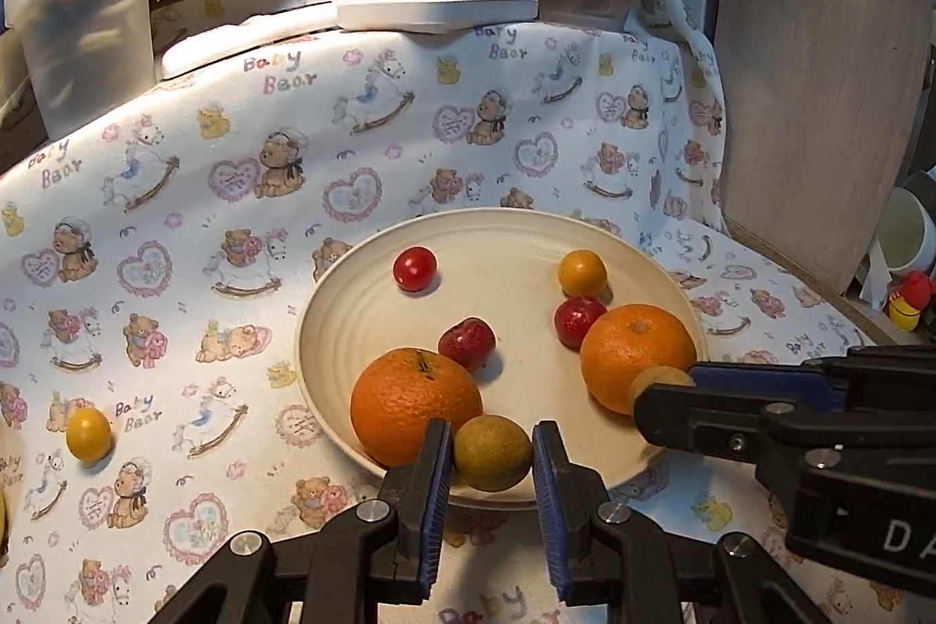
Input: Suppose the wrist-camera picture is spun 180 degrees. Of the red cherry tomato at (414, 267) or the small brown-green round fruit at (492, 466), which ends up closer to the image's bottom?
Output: The red cherry tomato
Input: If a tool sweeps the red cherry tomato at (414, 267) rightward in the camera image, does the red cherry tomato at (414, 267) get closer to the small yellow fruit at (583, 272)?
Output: Yes
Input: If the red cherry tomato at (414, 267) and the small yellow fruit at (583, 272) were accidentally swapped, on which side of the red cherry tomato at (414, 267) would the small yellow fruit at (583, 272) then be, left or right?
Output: Left
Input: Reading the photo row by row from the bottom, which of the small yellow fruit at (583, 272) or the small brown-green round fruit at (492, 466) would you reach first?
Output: The small brown-green round fruit
